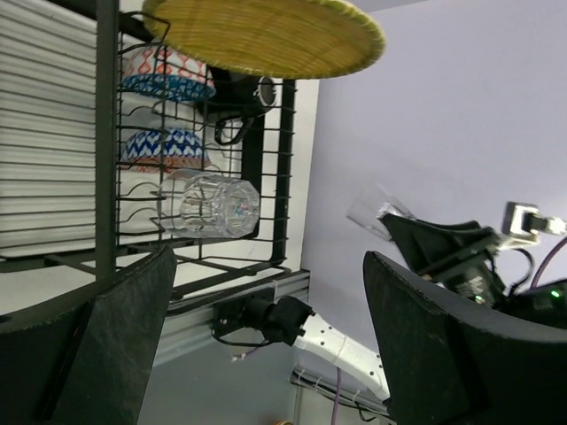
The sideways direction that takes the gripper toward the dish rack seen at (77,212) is left.
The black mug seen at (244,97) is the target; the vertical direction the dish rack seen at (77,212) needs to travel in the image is up.
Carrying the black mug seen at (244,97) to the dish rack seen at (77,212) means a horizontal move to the left in the frame.
